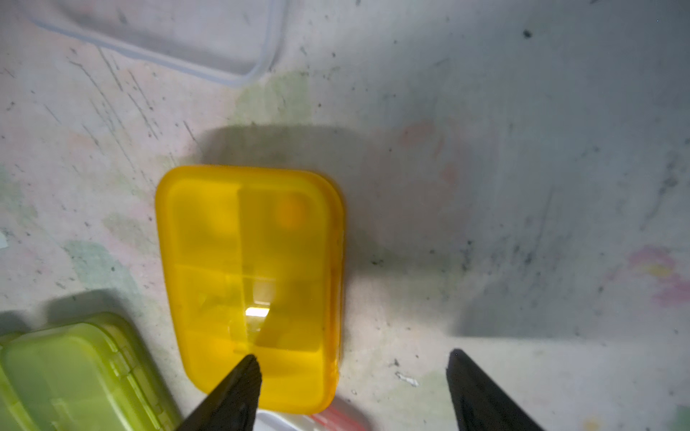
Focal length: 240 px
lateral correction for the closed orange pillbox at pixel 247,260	Left.
